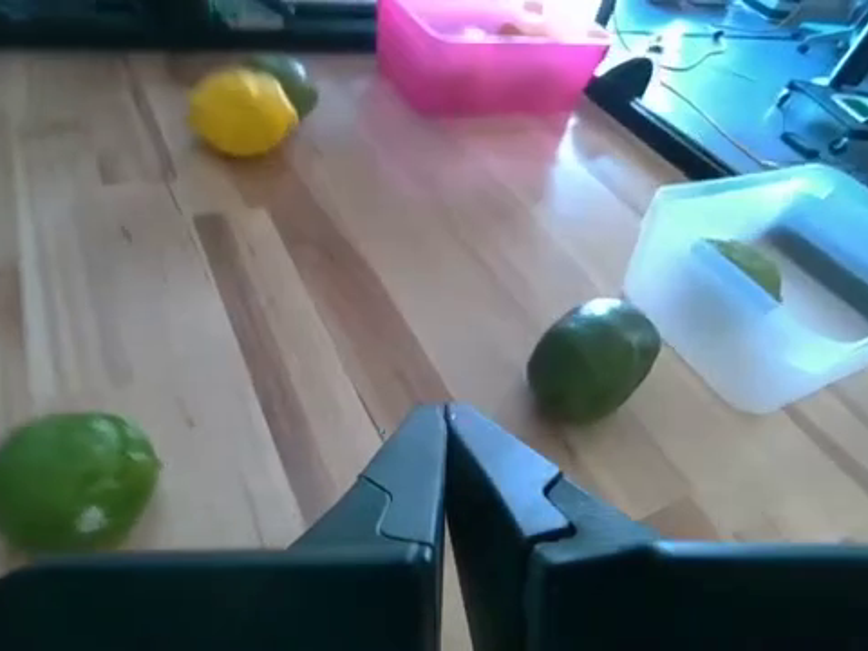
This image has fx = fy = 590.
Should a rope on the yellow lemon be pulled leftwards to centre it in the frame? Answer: no
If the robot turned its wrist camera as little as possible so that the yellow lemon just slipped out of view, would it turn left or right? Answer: right
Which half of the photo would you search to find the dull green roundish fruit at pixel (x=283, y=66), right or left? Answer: left
